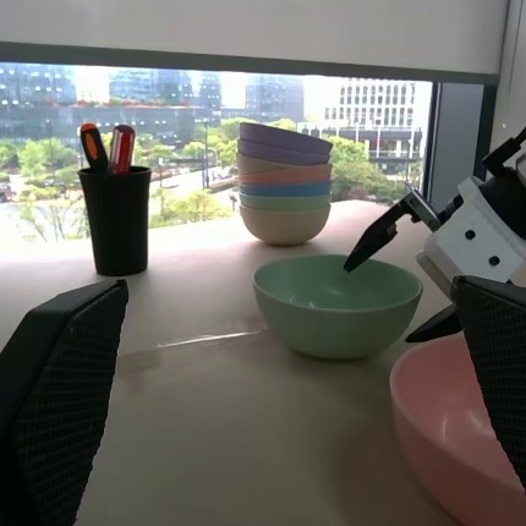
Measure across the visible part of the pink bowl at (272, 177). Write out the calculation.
Physical size ≈ 11.9 cm
Opposite edges: (241, 181), (330, 172)
Size in pixels = √((330 − 241)² + (181 − 172)²) = 89 px
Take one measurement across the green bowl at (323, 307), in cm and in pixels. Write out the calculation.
Physical size ≈ 11.1 cm
Opposite edges: (258, 307), (416, 307)
Size in pixels = 416 − 258 = 158 px
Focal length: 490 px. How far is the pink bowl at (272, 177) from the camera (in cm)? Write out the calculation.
Distance from the camera = focal length × physical size ÷ size in pixels = 490 × 11.9 ÷ 89 = 65.5 cm
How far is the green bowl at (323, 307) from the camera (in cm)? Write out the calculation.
Distance from the camera = focal length × physical size ÷ size in pixels = 490 × 11.1 ÷ 158 = 34.4 cm
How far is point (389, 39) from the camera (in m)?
0.976
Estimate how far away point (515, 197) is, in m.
0.307
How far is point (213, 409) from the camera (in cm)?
30.0
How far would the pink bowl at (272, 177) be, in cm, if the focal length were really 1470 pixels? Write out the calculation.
Distance from the camera = focal length × physical size ÷ size in pixels = 1470 × 11.9 ÷ 89 = 196.6 cm
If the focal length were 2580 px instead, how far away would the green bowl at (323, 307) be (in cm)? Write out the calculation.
Distance from the camera = focal length × physical size ÷ size in pixels = 2580 × 11.1 ÷ 158 = 181.3 cm
